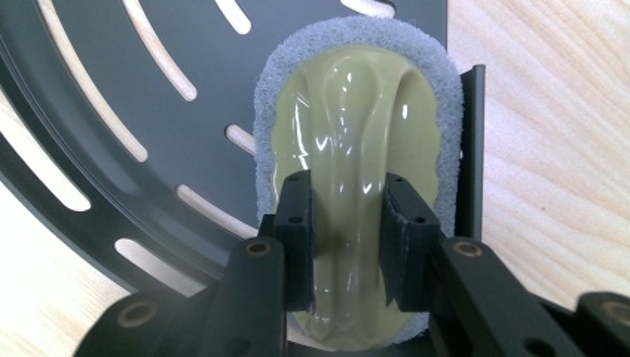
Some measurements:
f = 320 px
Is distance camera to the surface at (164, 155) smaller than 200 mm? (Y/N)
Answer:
Y
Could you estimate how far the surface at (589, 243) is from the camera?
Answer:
approx. 154 mm
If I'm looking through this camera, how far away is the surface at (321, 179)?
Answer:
approx. 95 mm
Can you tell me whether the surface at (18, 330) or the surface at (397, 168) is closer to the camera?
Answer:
the surface at (397, 168)
